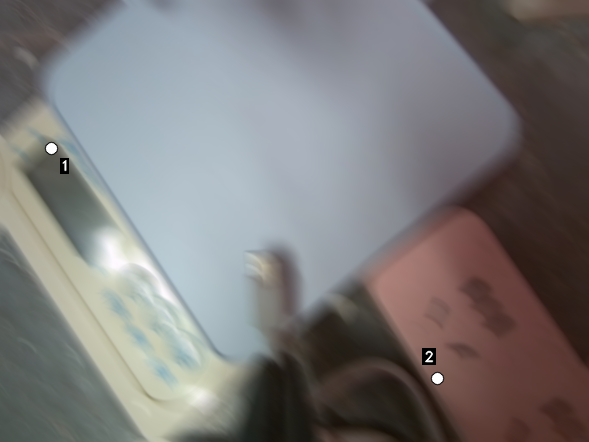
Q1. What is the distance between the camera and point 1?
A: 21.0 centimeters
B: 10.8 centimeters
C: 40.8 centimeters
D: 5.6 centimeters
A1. B

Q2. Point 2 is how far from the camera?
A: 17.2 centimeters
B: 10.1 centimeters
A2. B

